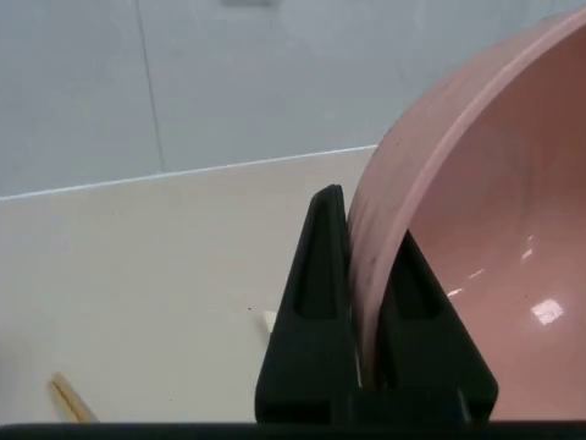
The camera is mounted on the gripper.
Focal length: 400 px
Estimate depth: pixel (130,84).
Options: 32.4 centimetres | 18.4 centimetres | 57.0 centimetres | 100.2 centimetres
57.0 centimetres
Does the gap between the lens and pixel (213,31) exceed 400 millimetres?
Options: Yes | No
Yes
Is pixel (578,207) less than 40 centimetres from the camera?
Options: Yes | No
Yes
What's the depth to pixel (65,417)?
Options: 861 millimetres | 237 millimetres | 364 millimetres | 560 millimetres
364 millimetres
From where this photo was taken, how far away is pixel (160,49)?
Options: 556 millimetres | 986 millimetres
556 millimetres
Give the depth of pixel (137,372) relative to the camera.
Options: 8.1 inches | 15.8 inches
15.8 inches
